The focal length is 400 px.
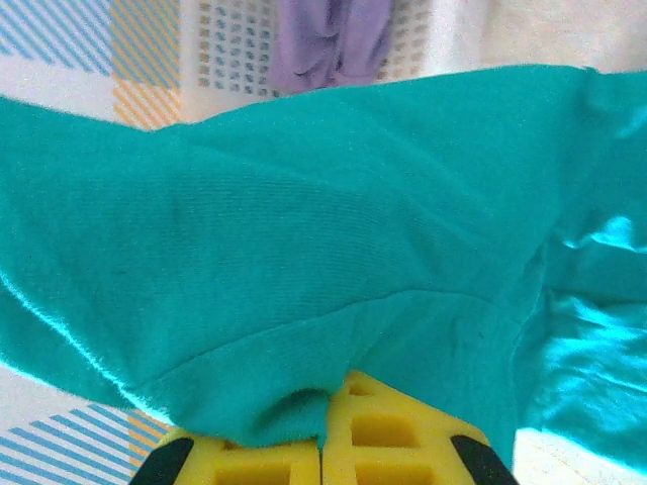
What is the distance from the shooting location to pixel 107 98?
12.19 inches

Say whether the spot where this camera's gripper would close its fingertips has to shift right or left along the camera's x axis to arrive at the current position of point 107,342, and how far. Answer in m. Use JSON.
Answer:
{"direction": "left", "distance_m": 0.031}

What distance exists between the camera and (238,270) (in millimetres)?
63

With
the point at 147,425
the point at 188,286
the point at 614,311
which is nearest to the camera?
the point at 188,286

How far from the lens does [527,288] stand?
0.209 meters

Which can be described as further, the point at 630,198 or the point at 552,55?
the point at 552,55

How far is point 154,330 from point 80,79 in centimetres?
31.4

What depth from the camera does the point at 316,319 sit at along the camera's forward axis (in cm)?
6.8

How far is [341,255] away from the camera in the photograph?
0.071 meters

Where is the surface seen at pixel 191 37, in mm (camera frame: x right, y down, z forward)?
(-107, -175, 335)

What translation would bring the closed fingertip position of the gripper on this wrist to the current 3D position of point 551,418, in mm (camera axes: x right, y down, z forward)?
(140, 71, 144)

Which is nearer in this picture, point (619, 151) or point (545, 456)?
point (619, 151)

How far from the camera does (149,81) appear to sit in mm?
330

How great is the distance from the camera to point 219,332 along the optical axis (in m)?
0.061

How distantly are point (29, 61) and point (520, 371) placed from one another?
15.15 inches

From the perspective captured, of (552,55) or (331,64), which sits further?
(331,64)

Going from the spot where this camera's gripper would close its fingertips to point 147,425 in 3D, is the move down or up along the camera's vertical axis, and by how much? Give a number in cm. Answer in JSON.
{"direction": "down", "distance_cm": 12.4}

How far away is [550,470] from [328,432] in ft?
0.842

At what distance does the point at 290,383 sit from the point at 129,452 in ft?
1.152

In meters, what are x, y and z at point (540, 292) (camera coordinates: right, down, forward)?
(0.126, 0.027, 0.223)

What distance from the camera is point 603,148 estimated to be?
187 mm

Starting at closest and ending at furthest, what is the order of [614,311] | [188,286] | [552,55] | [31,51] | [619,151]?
1. [188,286]
2. [619,151]
3. [614,311]
4. [552,55]
5. [31,51]

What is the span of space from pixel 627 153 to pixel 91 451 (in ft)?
1.345

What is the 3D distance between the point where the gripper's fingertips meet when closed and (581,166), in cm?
17.1

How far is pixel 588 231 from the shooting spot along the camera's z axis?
0.205 m

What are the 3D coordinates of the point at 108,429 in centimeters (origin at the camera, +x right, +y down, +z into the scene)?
(-17.2, 15.3, 32.3)

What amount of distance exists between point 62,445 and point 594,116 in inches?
15.88
